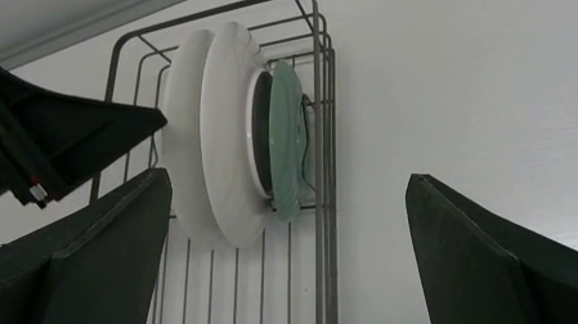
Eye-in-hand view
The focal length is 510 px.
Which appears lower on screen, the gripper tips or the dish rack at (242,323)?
the dish rack at (242,323)
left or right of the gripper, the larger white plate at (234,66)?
left
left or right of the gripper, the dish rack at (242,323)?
left
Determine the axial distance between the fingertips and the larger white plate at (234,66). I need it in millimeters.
216 mm
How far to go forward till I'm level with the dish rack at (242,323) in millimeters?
91 mm
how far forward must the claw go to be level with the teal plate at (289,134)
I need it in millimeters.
179 mm
